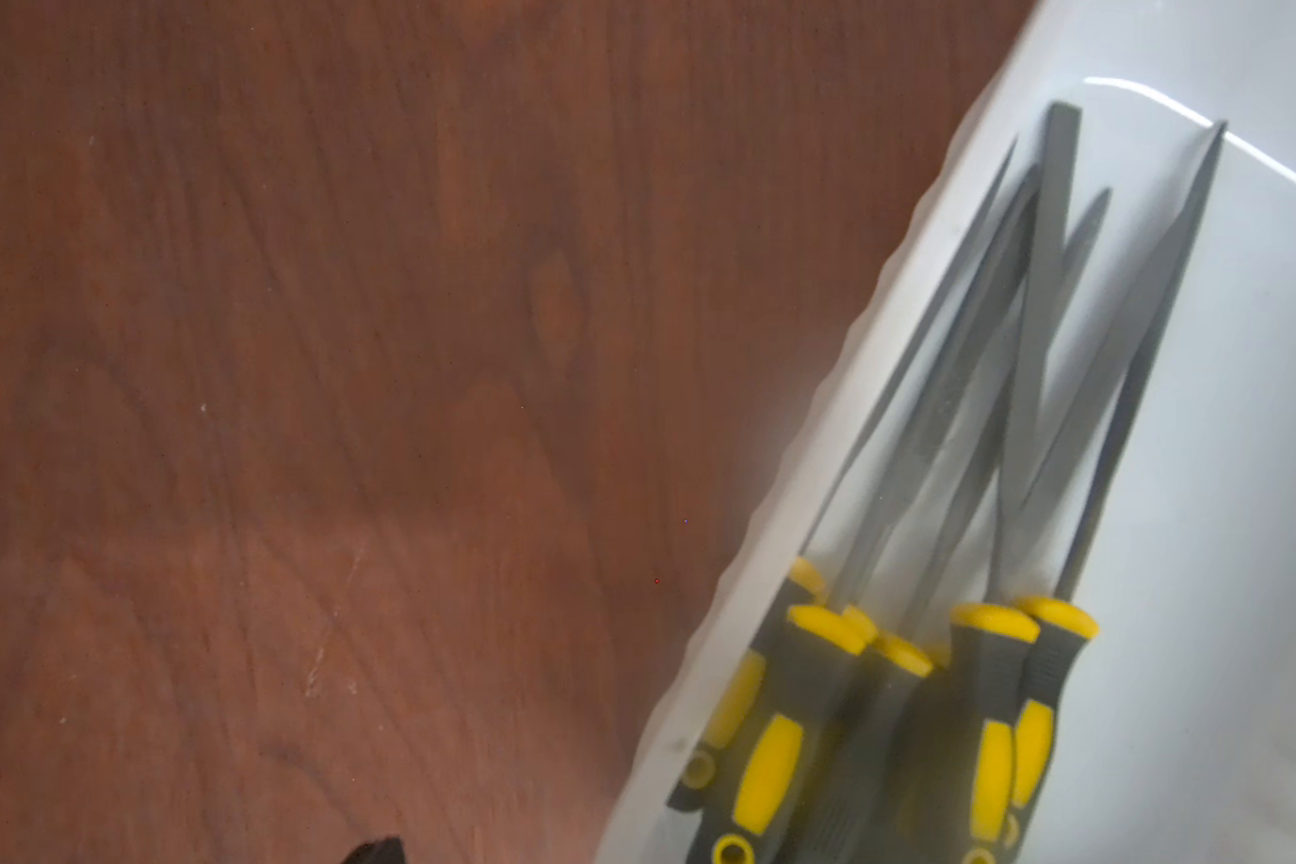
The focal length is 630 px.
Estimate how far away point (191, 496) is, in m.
0.161
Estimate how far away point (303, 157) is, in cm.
16.0
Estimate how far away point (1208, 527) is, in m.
0.165
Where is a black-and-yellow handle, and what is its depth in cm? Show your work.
Position in the image: (752, 796)
Opposite edges: (734, 738), (808, 771)
Size in the image = √((808 − 734)² + (771 − 738)²) = 81 px
Real size ≈ 1.8 cm
Depth = focal length × real size / size in the image = 630 × 1.8 / 81 = 14.0 cm
